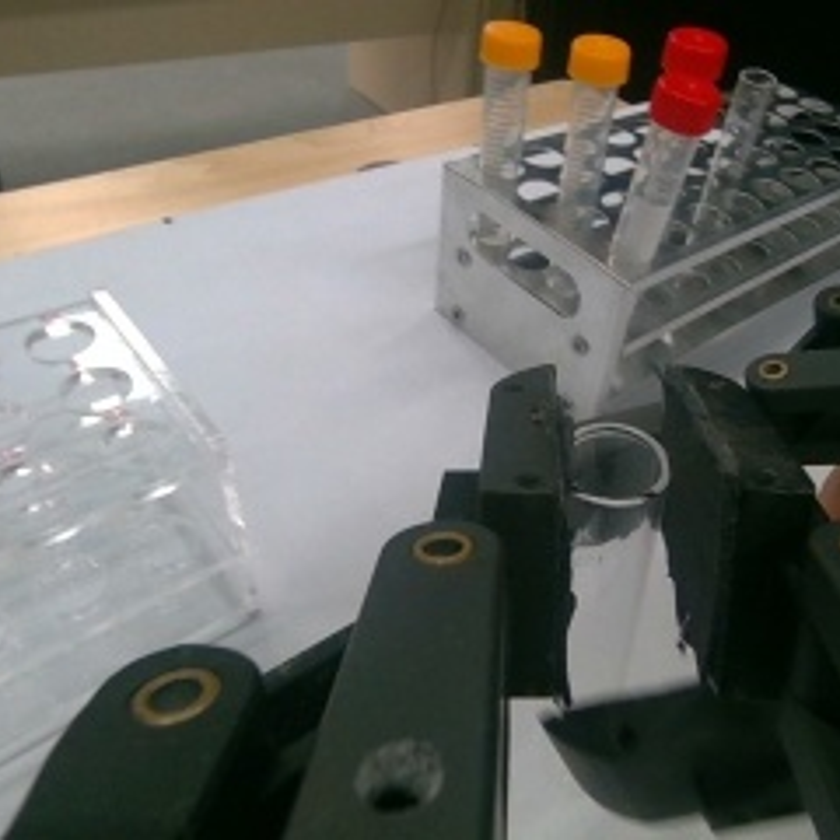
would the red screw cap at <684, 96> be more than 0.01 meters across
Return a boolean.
true

